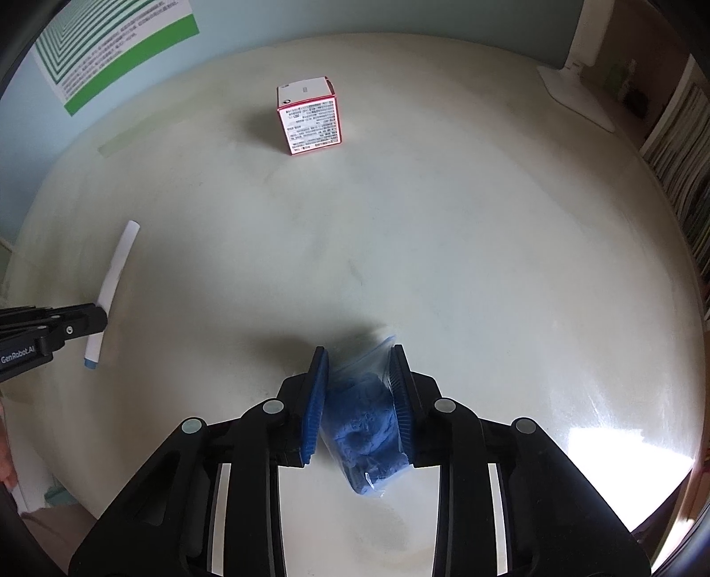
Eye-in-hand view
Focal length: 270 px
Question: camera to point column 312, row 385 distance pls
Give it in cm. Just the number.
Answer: 9.0

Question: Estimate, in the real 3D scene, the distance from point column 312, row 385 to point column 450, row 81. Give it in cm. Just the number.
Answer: 32.3

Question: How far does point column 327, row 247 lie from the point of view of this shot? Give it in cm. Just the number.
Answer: 15.9

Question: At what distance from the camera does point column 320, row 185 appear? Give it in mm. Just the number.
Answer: 177

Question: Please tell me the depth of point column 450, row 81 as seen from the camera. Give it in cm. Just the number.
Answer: 22.9

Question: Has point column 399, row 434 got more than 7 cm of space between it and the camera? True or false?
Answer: true

